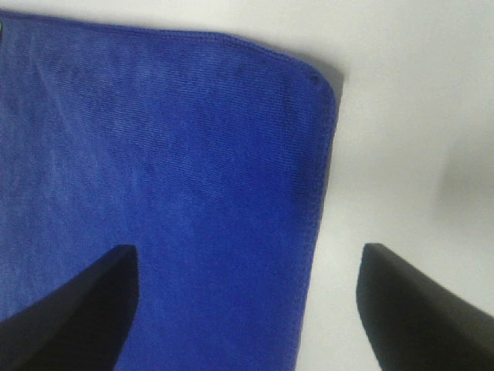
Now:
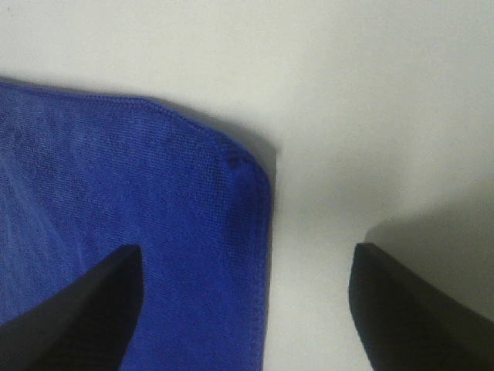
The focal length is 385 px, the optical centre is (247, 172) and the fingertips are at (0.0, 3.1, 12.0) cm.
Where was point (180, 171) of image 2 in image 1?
[250, 97]
